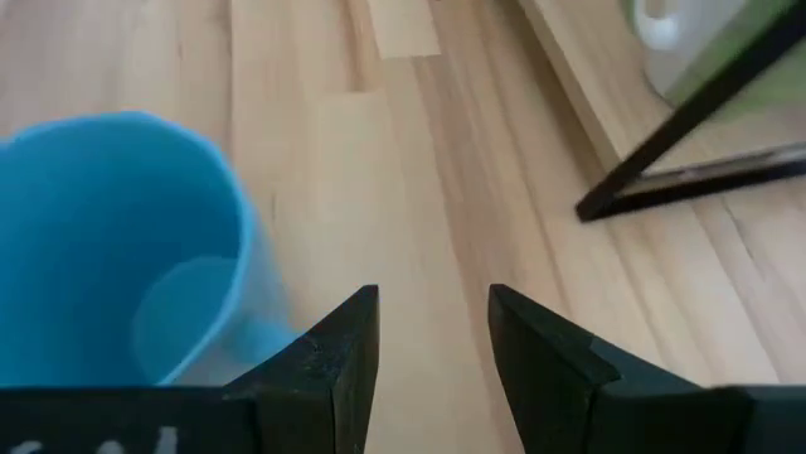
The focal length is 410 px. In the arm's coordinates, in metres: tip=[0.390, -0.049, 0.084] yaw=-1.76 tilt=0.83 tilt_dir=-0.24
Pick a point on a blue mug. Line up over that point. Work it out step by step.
Blue mug: pixel (144, 303)
Going straight down, the gripper lands at: (409, 357)
Error right in the image ≈ -0.123 m
Error up in the image ≈ 0.020 m
Image right, in the arm's axes = (cos(yaw), sin(yaw)) = (cos(-1.76), sin(-1.76)) = (-0.188, -0.982)
Image up, in the arm's axes = (-sin(yaw), cos(yaw)) = (0.982, -0.188)
Move = error right × image right + error up × image up = -0.123 × (-0.188, -0.982) + 0.020 × (0.982, -0.188) = (0.043, 0.117) m
Target = tip + move = (0.390, -0.049) + (0.043, 0.117) = (0.433, 0.068) m
Length of the move = √(0.043² + 0.117²) = 0.125 m
Lined up before the move (within 0.02 m)? 0.125 ≥ 0.02, so no
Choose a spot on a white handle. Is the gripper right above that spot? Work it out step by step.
White handle: pixel (659, 30)
Going straight down, the gripper lands at: (409, 357)
Error right in the image ≈ 0.104 m
Error up in the image ≈ 0.127 m
Image right, in the arm's axes = (cos(yaw), sin(yaw)) = (cos(-1.76), sin(-1.76)) = (-0.188, -0.982)
Image up, in the arm's axes = (-sin(yaw), cos(yaw)) = (0.982, -0.188)
Move = error right × image right + error up × image up = 0.104 × (-0.188, -0.982) + 0.127 × (0.982, -0.188) = (0.105, -0.126) m
Target = tip + move = (0.390, -0.049) + (0.105, -0.126) = (0.495, -0.175) m
Length of the move = √(0.105² + (-0.126)²) = 0.164 m
Lined up (within 0.02 m)? 0.164 ≥ 0.02, so no
